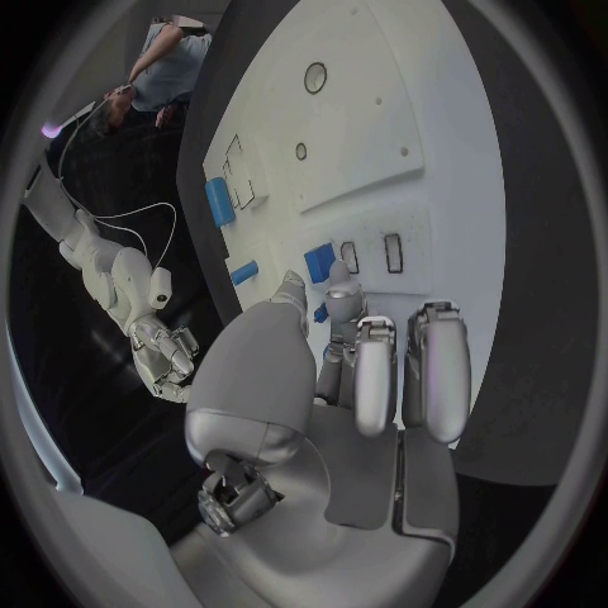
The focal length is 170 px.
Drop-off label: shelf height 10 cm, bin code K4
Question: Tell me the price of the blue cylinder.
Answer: Can't tell from the photo.

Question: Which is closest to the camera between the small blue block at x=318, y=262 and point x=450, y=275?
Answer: point x=450, y=275

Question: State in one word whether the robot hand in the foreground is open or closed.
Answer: Open

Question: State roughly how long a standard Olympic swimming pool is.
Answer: An Olympic swimming pool is 50 metres long.

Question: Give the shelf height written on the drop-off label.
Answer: 10 cm

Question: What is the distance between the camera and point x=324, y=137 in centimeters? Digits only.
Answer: 10.9

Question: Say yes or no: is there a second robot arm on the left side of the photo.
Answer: Yes, there is.

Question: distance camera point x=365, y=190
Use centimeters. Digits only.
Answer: 11.4

